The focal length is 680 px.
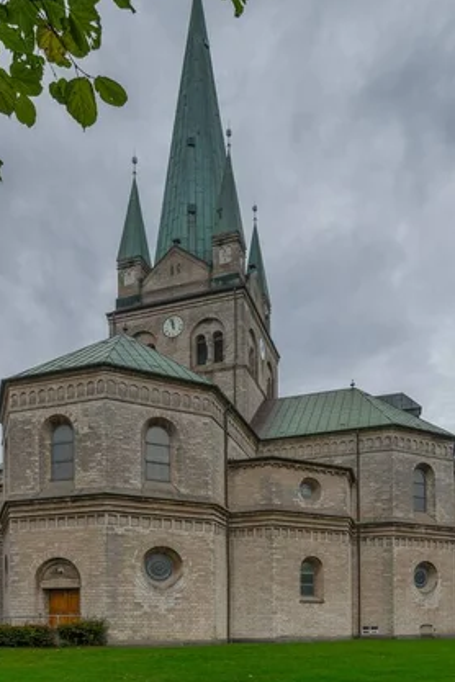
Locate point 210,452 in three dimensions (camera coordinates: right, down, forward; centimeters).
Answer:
(-71, 462, 2781)

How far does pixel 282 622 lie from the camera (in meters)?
27.9

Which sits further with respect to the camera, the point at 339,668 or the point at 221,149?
the point at 221,149

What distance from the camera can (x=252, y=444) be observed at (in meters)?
35.9

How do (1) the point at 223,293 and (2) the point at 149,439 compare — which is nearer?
(2) the point at 149,439

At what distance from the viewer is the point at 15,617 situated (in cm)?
2437

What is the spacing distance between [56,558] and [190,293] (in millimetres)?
20210

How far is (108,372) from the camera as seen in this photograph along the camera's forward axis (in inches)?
1028

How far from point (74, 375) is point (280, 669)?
14414mm

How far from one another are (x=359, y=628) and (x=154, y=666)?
1791cm

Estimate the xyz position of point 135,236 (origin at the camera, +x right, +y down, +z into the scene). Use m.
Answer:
(-6.17, -6.95, 45.75)

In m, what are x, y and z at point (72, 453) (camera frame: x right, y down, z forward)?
(-5.97, 4.37, 25.93)

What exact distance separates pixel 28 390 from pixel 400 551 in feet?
63.2

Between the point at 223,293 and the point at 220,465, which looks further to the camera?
the point at 223,293

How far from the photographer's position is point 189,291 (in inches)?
1637

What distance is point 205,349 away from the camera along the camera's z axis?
40.5m

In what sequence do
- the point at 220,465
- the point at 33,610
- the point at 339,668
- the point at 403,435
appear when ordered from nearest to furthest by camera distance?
the point at 339,668 → the point at 33,610 → the point at 220,465 → the point at 403,435

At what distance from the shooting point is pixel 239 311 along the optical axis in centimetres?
3972

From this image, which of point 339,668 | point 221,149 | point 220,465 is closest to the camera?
point 339,668

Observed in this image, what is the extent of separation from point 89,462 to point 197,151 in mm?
27713

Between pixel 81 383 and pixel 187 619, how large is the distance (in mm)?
9891

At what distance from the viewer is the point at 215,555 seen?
87.6 feet

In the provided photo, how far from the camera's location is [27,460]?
85.6 feet
